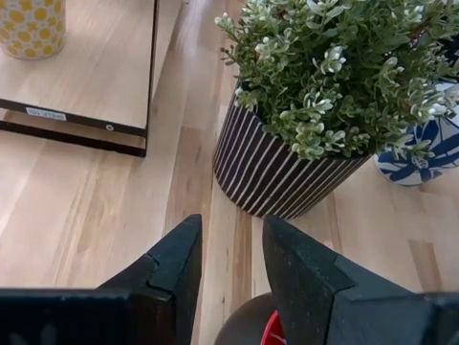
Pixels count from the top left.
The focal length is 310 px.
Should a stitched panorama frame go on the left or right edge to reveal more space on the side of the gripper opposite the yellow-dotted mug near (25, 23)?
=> right
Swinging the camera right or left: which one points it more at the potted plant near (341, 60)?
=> right
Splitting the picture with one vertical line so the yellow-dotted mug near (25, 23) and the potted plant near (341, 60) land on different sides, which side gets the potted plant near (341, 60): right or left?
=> right
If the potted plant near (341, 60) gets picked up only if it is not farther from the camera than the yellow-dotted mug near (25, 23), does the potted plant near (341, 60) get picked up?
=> yes
